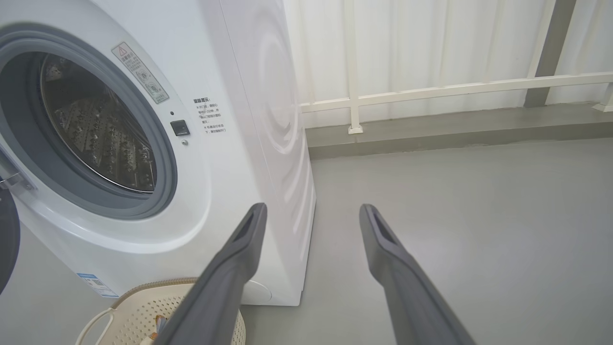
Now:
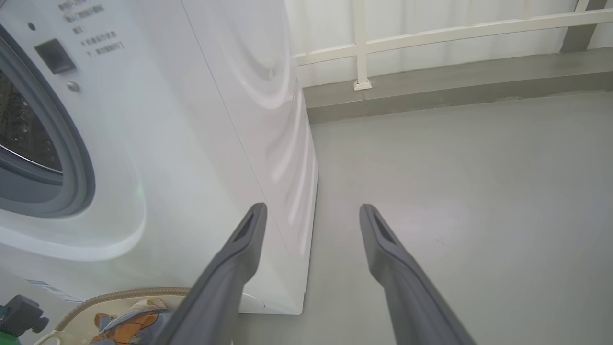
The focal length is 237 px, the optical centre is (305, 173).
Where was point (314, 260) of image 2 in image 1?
[310, 269]
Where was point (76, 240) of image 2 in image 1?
[140, 238]
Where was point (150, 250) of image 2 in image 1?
[199, 245]
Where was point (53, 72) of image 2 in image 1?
[176, 135]
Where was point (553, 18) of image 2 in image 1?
[511, 82]
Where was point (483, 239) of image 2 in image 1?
[441, 256]
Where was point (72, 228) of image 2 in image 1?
[141, 229]
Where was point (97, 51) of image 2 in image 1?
[211, 131]
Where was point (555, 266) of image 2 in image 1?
[494, 277]
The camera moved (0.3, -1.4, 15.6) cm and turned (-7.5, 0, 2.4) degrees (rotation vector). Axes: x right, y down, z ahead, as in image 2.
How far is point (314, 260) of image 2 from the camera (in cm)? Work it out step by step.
In image 1: (310, 269)
Lens distortion: small
Without the rotation = (310, 269) rotated by (7.5, 0, -2.4) degrees = (313, 234)
Shift in y = 234 - 260 = -26 px
Pixels from centre = 234 - 173 = 61 px
Depth = (focal length × move down - pixels from centre × move ahead) / shift = (237 × (-1.4) - 61 × 15.6) / (-26) = (-331.8 - 951.6) / (-26) = -1283.4 / (-26) = 49.4 cm
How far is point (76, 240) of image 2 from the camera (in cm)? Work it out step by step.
In image 1: (140, 238)
Lens distortion: too large to triangulate
Depth ≈ 32.9 cm
